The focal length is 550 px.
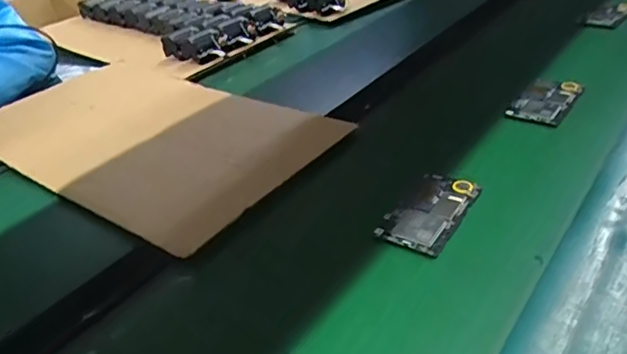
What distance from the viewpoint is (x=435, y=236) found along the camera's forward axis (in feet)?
1.681

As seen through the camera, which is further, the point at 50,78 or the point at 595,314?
the point at 50,78

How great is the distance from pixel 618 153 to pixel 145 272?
0.507 m

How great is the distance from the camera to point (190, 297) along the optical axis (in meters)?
0.477

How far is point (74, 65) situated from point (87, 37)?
76 millimetres

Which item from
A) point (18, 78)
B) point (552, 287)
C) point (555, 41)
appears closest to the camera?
point (552, 287)

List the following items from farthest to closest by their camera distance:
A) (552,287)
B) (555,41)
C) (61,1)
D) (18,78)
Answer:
(61,1), (555,41), (18,78), (552,287)

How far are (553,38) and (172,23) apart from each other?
2.458 ft

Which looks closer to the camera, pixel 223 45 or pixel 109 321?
pixel 109 321

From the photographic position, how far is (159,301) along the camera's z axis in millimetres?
478

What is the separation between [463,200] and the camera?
22.12 inches

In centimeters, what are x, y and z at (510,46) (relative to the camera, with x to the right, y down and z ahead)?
(40.2, -26.5, 111.6)

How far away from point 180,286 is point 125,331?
2.29 inches

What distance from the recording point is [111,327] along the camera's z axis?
0.462 meters

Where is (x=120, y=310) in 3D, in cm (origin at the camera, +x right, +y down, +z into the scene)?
(-16.8, 11.6, 47.7)

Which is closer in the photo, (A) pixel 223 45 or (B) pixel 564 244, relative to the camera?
(B) pixel 564 244

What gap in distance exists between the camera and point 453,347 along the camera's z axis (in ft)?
1.375

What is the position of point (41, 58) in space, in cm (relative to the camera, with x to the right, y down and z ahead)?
(-48.2, -20.9, 96.8)

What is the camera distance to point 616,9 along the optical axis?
3.292 ft

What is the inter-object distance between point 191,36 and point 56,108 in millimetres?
270

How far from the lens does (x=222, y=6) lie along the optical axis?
3.741 feet

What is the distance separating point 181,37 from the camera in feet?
3.167

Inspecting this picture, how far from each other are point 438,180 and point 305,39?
0.582m
